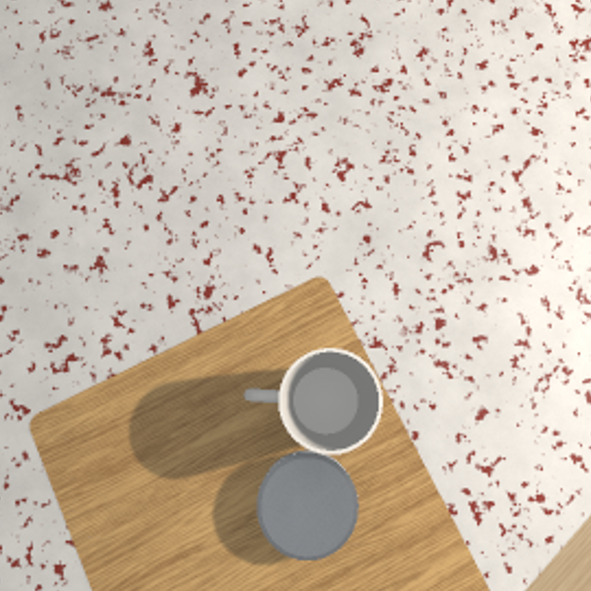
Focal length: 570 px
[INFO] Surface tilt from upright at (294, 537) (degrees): 90
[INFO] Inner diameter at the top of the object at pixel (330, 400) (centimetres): 7.2
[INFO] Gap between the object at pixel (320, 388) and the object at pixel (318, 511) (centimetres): 1.0
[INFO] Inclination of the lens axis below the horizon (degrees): 80
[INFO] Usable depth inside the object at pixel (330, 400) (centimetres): 9.9
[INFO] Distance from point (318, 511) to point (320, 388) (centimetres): 10.5
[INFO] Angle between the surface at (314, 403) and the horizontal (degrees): 0
